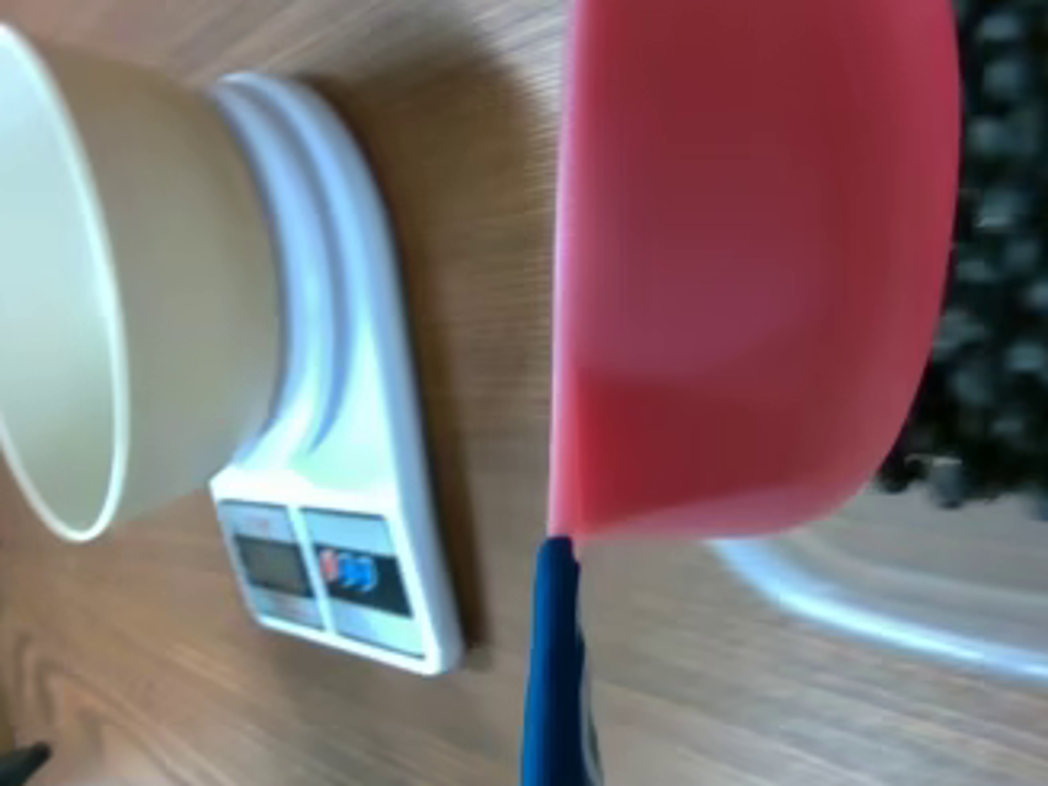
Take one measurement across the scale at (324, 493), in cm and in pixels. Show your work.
Real size ≈ 21.5 cm
Opposite edges: (252, 75), (351, 651)
Size in pixels = sqrt((351 - 252)^2 + (651 - 75)^2) = 584 px
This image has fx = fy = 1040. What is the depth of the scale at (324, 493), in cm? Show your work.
Distance from the camera = focal length * real size / size in pixels = 1040 * 21.5 / 584 = 38.3 cm
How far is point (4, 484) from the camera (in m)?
0.840
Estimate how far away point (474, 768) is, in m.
0.394
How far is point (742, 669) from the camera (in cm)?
27.9
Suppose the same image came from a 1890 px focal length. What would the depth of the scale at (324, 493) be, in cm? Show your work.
Distance from the camera = focal length * real size / size in pixels = 1890 * 21.5 / 584 = 69.6 cm
